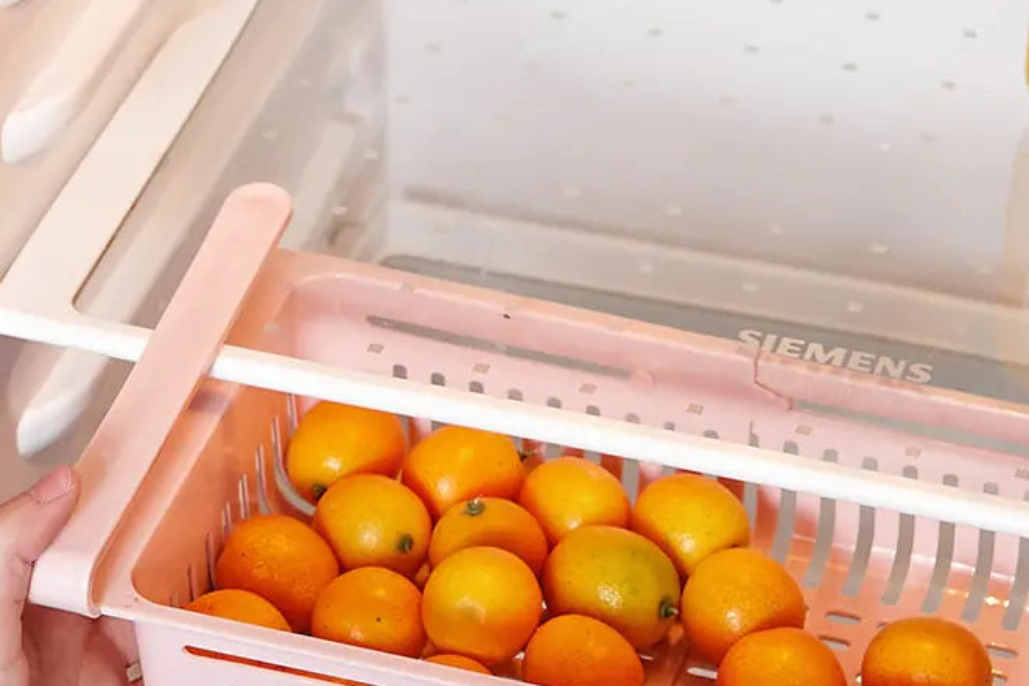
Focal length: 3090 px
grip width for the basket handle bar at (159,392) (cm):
1.8
